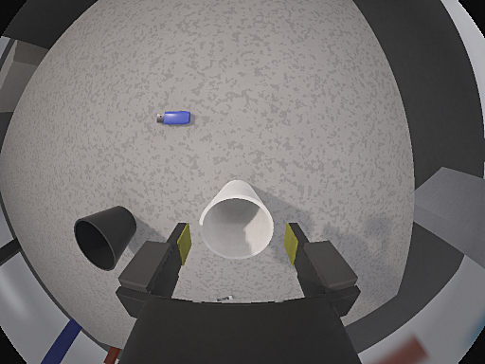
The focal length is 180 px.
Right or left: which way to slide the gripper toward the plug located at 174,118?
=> left
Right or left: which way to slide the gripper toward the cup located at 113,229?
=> left
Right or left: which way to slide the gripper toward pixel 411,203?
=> right
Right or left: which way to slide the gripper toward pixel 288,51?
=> right
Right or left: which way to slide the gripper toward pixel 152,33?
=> left
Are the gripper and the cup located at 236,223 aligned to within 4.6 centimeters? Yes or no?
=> yes
